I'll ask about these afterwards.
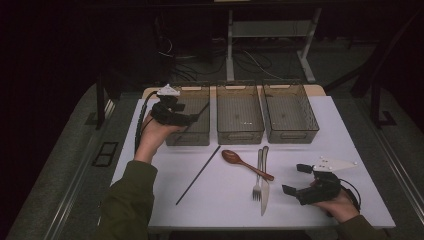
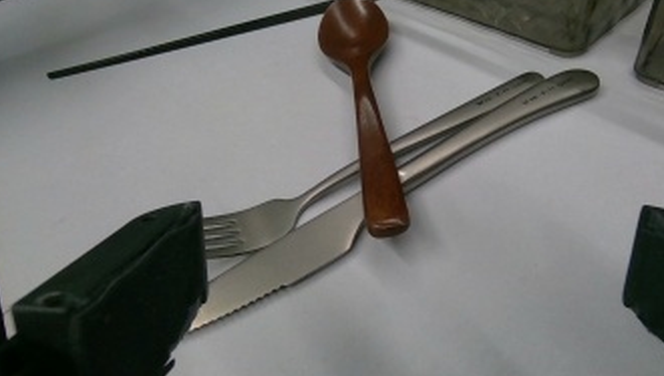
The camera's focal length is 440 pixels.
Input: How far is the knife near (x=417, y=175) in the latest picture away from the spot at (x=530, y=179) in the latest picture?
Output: 4.5 cm.
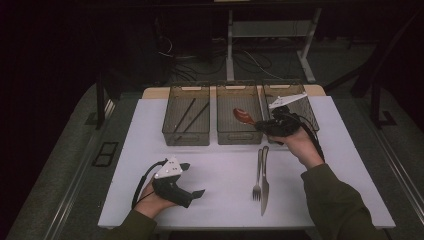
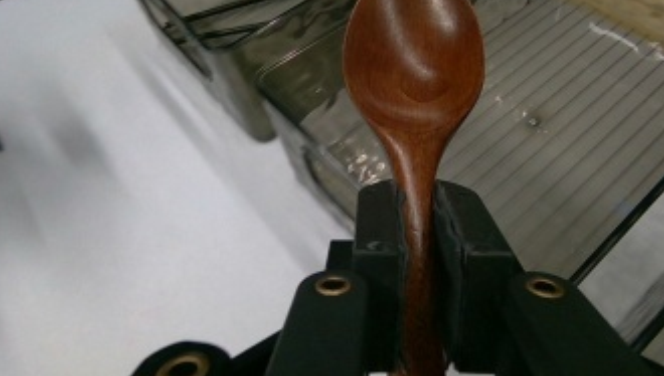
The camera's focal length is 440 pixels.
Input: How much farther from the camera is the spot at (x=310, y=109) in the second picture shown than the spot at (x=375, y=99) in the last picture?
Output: 13.4 cm.
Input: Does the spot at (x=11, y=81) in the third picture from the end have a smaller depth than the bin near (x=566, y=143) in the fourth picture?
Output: No.
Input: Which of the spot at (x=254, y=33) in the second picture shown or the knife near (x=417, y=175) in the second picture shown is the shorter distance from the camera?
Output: The knife near (x=417, y=175) in the second picture shown.
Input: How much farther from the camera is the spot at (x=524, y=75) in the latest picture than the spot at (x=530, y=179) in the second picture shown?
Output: 10.8 cm.
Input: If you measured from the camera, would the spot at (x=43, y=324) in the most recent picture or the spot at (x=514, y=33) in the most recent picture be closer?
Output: The spot at (x=43, y=324) in the most recent picture.
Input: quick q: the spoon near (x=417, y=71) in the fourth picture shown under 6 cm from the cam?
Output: No.
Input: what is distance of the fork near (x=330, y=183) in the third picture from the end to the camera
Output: 19.0 cm.
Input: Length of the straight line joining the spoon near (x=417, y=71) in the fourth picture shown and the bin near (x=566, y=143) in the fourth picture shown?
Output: 18.9 cm.
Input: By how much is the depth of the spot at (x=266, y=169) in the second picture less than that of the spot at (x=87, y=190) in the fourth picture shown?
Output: 7.5 cm.
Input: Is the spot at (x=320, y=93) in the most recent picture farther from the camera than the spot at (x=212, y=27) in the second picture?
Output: No.
